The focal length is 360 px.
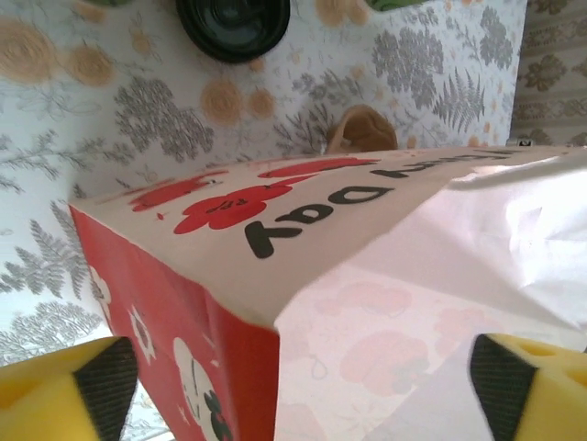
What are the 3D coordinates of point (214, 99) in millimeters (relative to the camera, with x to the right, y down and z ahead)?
(-74, -109, 321)

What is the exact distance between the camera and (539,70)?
0.703 meters

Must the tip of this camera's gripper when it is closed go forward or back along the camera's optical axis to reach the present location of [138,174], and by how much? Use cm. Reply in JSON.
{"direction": "forward", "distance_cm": 19.8}

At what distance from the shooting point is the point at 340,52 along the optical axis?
1.318ft

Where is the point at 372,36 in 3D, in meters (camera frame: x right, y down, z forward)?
(0.092, -0.222, 0.428)

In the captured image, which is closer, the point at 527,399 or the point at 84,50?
the point at 527,399

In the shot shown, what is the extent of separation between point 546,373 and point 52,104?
12.08 inches

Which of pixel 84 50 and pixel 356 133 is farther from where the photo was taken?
pixel 356 133

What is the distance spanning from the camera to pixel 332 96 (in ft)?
1.325

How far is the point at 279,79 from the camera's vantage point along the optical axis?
0.358 meters

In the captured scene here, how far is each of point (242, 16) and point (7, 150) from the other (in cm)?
20.5

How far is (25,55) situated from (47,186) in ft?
0.286

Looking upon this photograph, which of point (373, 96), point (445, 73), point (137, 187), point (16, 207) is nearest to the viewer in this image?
point (16, 207)

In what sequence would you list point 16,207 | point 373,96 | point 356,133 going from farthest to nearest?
point 373,96, point 356,133, point 16,207

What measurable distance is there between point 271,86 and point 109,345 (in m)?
0.316

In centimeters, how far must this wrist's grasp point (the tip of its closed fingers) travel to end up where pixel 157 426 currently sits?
31.7

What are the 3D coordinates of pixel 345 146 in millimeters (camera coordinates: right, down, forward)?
(56, -86, 415)

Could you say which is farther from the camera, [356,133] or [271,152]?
[356,133]

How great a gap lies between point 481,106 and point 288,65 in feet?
1.332

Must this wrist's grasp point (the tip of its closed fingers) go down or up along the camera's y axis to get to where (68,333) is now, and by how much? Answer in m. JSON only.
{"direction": "down", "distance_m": 0.054}

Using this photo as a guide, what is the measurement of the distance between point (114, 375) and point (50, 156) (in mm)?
230

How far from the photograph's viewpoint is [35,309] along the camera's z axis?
0.859 ft

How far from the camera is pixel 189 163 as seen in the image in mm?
316

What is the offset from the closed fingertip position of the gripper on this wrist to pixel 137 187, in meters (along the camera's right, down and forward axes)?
(-0.133, -0.062, 0.198)

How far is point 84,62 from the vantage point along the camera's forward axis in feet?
0.844

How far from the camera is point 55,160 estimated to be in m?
0.256

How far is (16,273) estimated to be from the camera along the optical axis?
25.2cm
